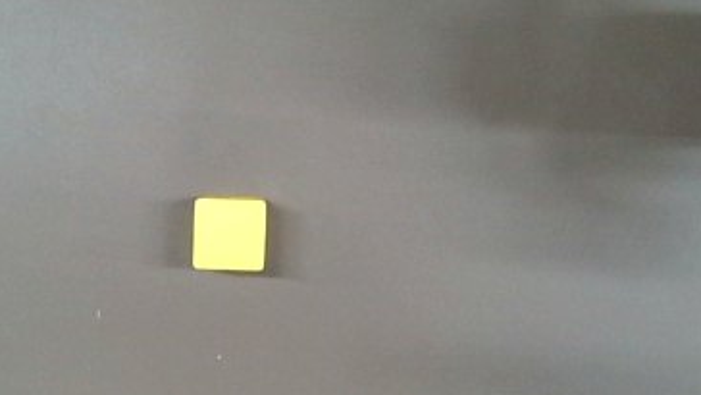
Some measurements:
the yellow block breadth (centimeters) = 4.9
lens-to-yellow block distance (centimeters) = 51.8
